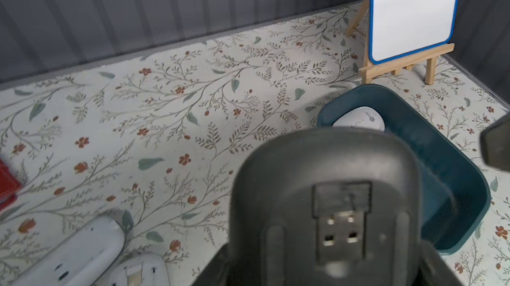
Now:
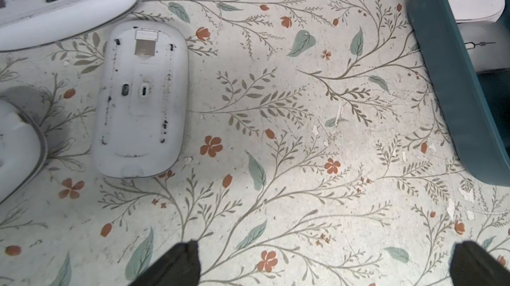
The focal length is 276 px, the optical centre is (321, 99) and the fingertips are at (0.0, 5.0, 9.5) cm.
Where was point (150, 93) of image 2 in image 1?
out of view
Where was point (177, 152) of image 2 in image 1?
out of view
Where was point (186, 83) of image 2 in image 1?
out of view
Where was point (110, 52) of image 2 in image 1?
out of view
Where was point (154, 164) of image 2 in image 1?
out of view
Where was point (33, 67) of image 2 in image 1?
out of view
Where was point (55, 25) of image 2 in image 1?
out of view
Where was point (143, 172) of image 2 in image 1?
out of view
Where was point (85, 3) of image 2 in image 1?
[87, 267]
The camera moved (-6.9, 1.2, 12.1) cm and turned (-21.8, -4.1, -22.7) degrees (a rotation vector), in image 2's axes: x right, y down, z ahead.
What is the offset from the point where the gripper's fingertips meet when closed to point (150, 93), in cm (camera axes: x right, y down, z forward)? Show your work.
In image 1: out of view, so can't triangulate
Depth ~ 19.9 cm
Right of the camera = (x - centre x) * depth / focal length = (150 - 321) * 19.9 / 276 = -12.3 cm
Down from the camera = (y - centre y) * depth / focal length = (93 - 99) * 19.9 / 276 = -0.4 cm
From the fingertips = (right, down, depth) - fingertips = (-12.3, -0.4, 19.9) - (0.0, 5.0, 9.5) = (-12.3, -5.4, 10.4) cm
Would the fingertips close on that exact spot? no
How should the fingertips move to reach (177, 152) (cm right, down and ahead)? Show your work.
In image 1: out of view, so can't triangulate
Depth ~ 20.0 cm
Right of the camera ~ -10.5 cm
Down from the camera ~ 3.6 cm
From the fingertips = (right, down, depth) - fingertips = (-10.5, 3.6, 20.0) - (0.0, 5.0, 9.5) = (-10.5, -1.4, 10.5) cm
Would the fingertips close on that exact spot? no
